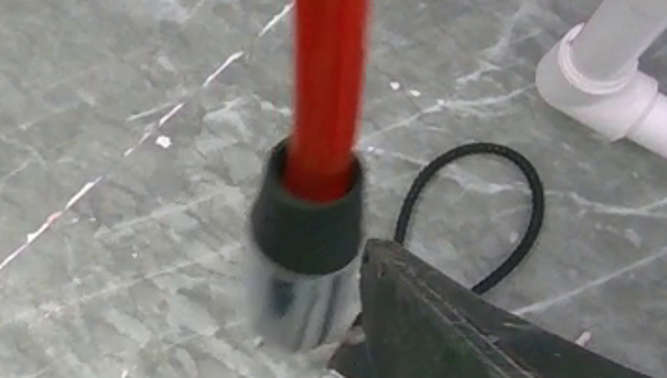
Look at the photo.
From where this photo was taken, how far away is pixel (589, 126)? Report lengths in cm.
around 41.6 centimeters
I'd like the distance from the camera to pixel (185, 138). Report lengths in cm.
around 42.0 centimeters
Say the depth of pixel (316, 367). Report lengths in cm.
around 40.1 centimeters
Pixel (109, 345) is how far from the camera? Report lengths in cm.
around 39.6 centimeters
